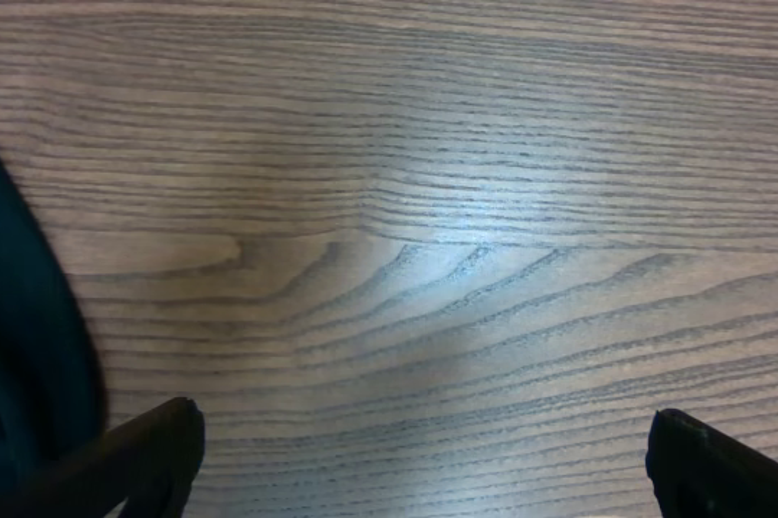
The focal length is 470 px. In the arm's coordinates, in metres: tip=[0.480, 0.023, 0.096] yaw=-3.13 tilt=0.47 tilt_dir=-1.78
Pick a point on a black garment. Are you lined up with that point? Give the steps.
Black garment: at (35, 393)
Spot straight below the gripper: (399, 341)
Gap right in the picture ≈ -0.126 m
Gap up in the picture ≈ -0.015 m
Picture right, in the arm's axes = (cos(yaw), sin(yaw)) = (cos(-3.13), sin(-3.13)) = (-1.000, -0.012)
Picture up, in the arm's axes = (-sin(yaw), cos(yaw)) = (0.012, -1.000)
Move = gap right × picture right + gap up × picture up = -0.126 × (-1.000, -0.012) + (-0.015) × (0.012, -1.000) = (0.126, 0.017) m
New position = tip + move = (0.480, 0.023) + (0.126, 0.017) = (0.606, 0.040) m
Length of the move = √(0.126² + 0.017²) = 0.127 m
Lined up (within 0.02 m)? 0.127 ≥ 0.02, so no
